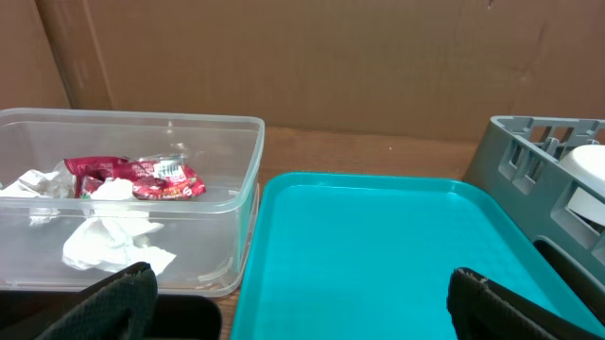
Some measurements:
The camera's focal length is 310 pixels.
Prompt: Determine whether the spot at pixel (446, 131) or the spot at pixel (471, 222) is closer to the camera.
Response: the spot at pixel (471, 222)

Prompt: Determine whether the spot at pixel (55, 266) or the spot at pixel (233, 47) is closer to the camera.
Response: the spot at pixel (55, 266)

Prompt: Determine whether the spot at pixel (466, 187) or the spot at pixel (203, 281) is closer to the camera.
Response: the spot at pixel (203, 281)

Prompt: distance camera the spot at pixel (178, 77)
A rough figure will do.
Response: 60 cm

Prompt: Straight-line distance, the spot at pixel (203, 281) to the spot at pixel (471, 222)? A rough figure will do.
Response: 32 cm

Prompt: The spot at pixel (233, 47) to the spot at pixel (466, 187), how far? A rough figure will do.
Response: 45 cm

